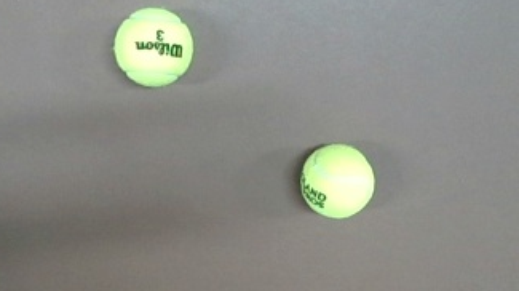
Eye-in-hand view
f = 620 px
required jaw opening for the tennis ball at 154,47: 2.5 in
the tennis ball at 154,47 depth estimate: 20.4 in
